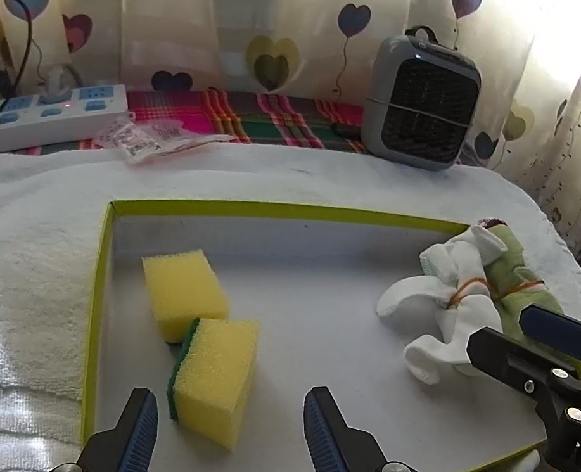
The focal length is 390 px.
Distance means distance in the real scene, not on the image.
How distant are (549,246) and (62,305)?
1.403ft

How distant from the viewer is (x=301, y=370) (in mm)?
171

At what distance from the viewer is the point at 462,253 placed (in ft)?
0.711

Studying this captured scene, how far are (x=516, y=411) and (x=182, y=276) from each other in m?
0.200

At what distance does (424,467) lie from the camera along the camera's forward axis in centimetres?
14.9

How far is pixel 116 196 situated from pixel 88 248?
0.051 m

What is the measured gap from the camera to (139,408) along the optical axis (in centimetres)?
9.3

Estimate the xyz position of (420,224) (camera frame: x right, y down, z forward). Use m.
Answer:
(0.083, -0.009, 0.241)

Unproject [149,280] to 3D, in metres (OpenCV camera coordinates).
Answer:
(-0.057, 0.018, 0.152)

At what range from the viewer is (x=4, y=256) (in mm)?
171

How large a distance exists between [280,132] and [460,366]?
285 millimetres

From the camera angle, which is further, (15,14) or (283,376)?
(15,14)

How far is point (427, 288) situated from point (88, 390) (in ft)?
0.566

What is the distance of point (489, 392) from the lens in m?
0.191

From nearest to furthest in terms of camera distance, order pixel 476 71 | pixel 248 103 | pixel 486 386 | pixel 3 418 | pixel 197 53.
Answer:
1. pixel 3 418
2. pixel 486 386
3. pixel 476 71
4. pixel 197 53
5. pixel 248 103

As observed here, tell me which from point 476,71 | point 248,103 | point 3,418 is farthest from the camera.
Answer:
point 248,103

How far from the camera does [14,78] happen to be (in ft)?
1.044

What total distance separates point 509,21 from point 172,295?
0.555m

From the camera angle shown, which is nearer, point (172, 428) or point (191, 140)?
point (172, 428)

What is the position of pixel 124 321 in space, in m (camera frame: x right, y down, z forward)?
(-0.076, 0.038, 0.165)

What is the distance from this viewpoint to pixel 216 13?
0.368 m

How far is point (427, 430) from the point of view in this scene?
0.164 metres

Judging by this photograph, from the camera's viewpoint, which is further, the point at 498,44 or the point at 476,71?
the point at 498,44
